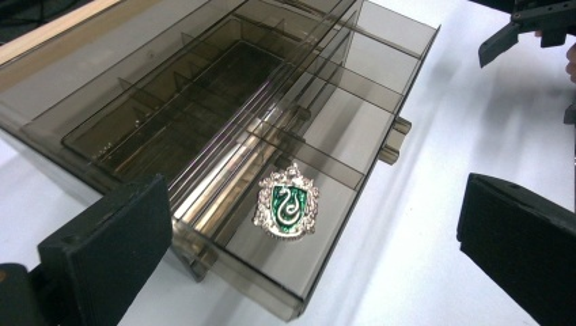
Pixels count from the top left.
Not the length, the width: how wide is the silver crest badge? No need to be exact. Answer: 3 centimetres
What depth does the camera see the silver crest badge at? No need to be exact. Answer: 15 centimetres
